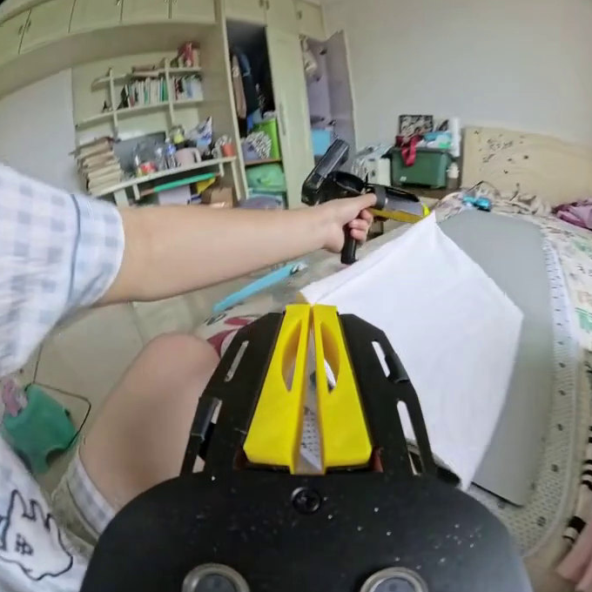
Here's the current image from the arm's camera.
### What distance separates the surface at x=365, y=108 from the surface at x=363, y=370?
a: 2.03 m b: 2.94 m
b

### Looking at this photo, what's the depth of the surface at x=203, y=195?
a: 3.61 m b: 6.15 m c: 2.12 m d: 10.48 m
c

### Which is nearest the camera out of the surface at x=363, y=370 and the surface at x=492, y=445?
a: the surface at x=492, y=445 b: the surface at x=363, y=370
b

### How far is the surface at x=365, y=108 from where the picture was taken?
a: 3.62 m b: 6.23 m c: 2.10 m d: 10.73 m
c

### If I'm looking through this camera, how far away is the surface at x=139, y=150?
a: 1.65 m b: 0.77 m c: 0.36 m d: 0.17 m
a

